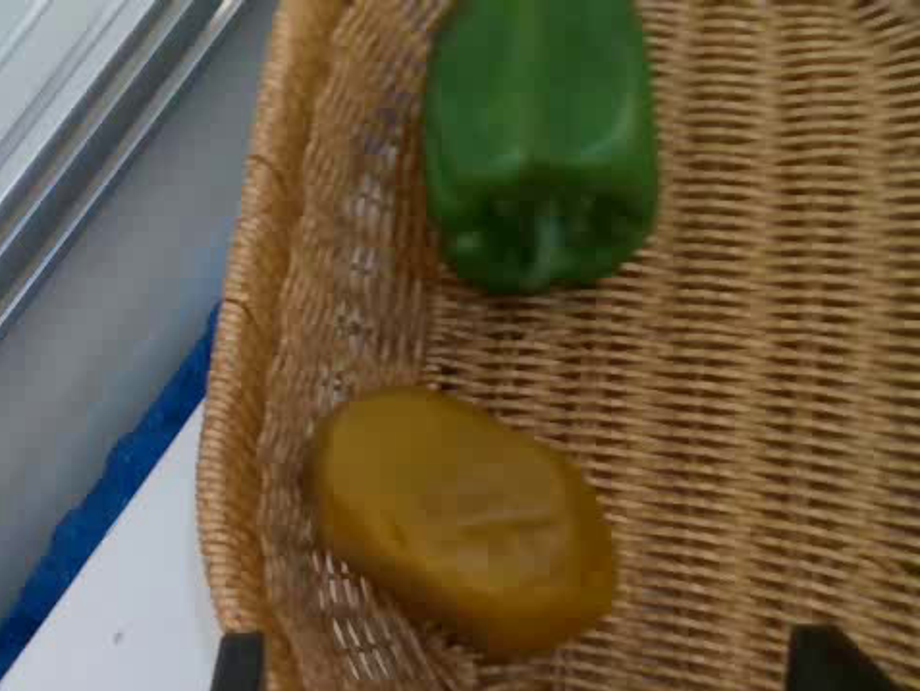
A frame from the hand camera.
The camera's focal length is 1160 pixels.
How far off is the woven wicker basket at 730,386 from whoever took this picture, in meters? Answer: about 0.343 m
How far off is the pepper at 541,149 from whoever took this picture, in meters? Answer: about 0.309 m
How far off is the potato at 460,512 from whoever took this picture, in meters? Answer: about 0.301 m
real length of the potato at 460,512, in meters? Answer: about 0.088 m
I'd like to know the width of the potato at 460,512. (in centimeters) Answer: about 5.8 cm
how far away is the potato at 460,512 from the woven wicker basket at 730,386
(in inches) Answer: about 4.0 in
